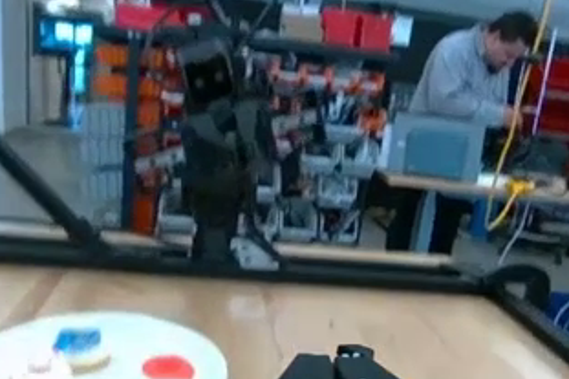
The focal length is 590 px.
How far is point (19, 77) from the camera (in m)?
4.45
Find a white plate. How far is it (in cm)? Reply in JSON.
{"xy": [141, 337], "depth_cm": 51.6}
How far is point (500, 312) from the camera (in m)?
0.73
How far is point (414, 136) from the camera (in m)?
2.10
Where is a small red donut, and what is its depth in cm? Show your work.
Position in the image: (169, 370)
Opposite edges: (143, 368), (193, 368)
Span in pixels = 193 - 143 = 50 px
Physical span ≈ 3.8 cm
Depth = focal length * physical span / span in pixels = 590 * 3.8 / 50 = 44.8 cm
